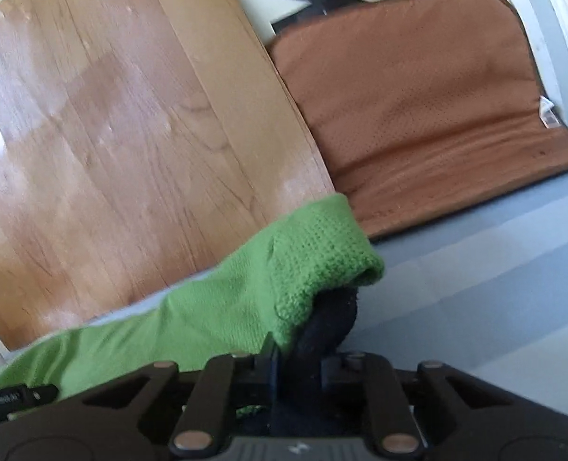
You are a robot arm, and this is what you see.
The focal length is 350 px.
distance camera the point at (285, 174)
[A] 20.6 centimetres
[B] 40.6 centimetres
[B] 40.6 centimetres
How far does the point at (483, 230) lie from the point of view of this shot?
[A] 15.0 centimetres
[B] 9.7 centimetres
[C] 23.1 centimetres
[C] 23.1 centimetres
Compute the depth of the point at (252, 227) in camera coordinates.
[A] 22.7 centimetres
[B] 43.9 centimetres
[B] 43.9 centimetres
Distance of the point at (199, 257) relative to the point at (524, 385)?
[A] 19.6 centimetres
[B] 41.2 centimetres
[B] 41.2 centimetres
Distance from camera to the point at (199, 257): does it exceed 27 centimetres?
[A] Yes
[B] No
[A] Yes
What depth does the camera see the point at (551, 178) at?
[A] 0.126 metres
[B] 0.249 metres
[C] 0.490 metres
[B] 0.249 metres
